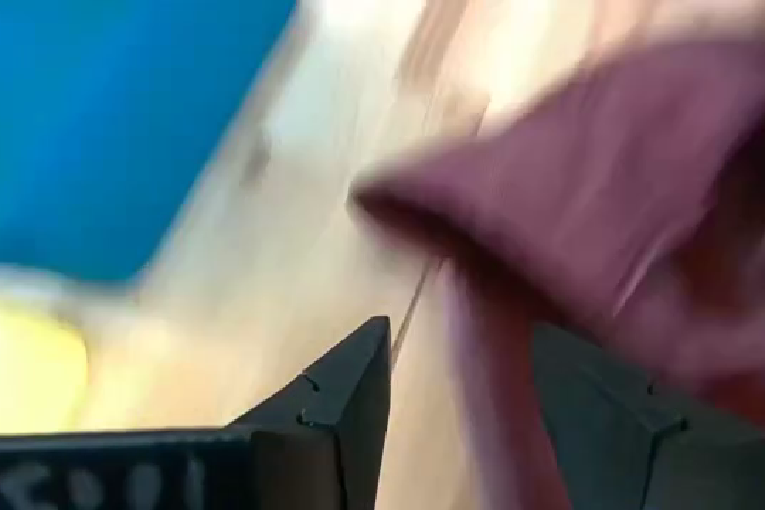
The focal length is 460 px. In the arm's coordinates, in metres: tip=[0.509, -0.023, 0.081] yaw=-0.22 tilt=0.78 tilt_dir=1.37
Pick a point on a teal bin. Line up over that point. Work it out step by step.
Teal bin: pixel (111, 78)
Going straight down, the gripper lands at: (458, 380)
Offset right in the image ≈ -0.162 m
Offset up in the image ≈ 0.141 m
Image right, in the arm's axes = (cos(yaw), sin(yaw)) = (cos(-0.22), sin(-0.22)) = (0.976, -0.218)
Image up, in the arm's axes = (-sin(yaw), cos(yaw)) = (0.218, 0.976)
Move = offset right × image right + offset up × image up = -0.162 × (0.976, -0.218) + 0.141 × (0.218, 0.976) = (-0.127, 0.173) m
New position = tip + move = (0.509, -0.023) + (-0.127, 0.173) = (0.382, 0.150) m
Length of the move = √((-0.127)² + 0.173²) = 0.215 m
Already lined up (within 0.02 m)? 0.215 ≥ 0.02, so no
